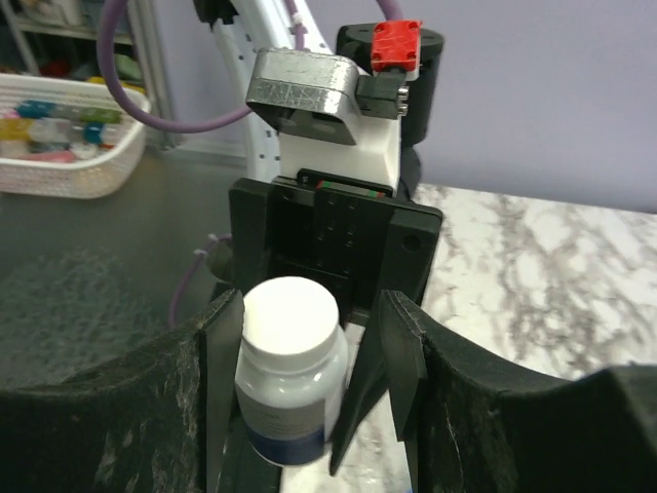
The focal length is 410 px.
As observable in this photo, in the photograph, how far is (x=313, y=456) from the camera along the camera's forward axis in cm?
18.8

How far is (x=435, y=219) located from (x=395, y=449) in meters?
0.354

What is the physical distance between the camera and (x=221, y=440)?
0.374ft

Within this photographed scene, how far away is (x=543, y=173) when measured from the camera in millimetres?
791

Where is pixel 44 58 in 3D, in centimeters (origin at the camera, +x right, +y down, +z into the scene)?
(-152.9, -101.8, 213.5)

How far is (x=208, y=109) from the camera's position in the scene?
73.7 centimetres

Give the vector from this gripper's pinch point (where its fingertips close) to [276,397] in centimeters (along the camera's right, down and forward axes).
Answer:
(-1.3, 3.8, 0.3)

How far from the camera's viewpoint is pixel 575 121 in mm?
711

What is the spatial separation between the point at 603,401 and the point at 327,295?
0.127 metres

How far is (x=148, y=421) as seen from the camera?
67 millimetres

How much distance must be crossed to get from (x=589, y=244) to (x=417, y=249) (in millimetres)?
675

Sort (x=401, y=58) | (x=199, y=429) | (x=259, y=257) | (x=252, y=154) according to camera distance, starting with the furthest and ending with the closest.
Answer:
(x=252, y=154)
(x=259, y=257)
(x=401, y=58)
(x=199, y=429)

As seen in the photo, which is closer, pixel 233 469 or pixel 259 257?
pixel 259 257

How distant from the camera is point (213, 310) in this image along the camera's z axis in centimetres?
11.8

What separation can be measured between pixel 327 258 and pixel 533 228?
2.047 feet

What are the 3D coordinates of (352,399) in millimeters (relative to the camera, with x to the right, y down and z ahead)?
(10, 68, 182)

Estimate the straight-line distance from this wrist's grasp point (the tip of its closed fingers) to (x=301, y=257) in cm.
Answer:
7.7

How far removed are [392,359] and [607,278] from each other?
2.256 feet

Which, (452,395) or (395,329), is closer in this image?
(452,395)

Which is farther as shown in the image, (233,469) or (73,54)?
(73,54)

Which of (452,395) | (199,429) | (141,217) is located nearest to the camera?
(452,395)

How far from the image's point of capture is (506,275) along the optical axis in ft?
2.085

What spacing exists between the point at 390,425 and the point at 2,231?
0.608 m

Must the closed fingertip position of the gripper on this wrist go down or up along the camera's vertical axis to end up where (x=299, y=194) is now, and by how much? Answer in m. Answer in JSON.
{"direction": "up", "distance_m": 0.045}

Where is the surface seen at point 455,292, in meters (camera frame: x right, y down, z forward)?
(0.186, 0.065, 0.601)

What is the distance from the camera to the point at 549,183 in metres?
0.807

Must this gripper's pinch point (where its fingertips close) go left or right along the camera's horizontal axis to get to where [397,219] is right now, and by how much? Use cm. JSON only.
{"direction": "right", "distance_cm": 3.6}
